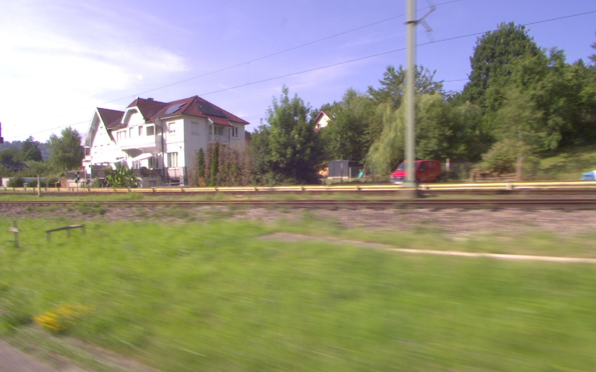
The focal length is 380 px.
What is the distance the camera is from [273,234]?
7899 millimetres

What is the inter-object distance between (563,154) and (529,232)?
1360 inches

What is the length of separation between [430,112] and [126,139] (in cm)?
4052

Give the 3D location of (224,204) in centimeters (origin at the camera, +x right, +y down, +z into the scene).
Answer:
(-230, 58, 1202)

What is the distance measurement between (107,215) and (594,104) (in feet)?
132

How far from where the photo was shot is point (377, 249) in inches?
233

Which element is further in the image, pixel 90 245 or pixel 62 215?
pixel 62 215

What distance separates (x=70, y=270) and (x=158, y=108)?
5002cm

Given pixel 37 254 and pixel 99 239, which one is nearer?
pixel 37 254

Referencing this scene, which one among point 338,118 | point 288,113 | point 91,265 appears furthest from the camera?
point 338,118

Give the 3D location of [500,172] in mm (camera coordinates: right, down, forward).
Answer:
(12776, -818, 23089)

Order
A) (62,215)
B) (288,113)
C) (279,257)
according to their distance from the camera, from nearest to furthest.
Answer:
(279,257) → (62,215) → (288,113)

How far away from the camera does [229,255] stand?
6110 millimetres

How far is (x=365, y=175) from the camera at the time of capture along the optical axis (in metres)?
37.8

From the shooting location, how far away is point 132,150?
2127 inches

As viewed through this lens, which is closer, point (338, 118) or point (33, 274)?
point (33, 274)

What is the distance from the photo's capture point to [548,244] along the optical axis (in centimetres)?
582

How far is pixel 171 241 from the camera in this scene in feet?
25.4

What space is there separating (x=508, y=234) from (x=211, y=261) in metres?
5.13

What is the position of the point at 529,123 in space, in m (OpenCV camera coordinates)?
(17.34, -4.53, 27.38)

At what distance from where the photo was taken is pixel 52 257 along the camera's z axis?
7.19m

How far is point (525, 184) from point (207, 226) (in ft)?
49.2

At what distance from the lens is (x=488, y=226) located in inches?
277
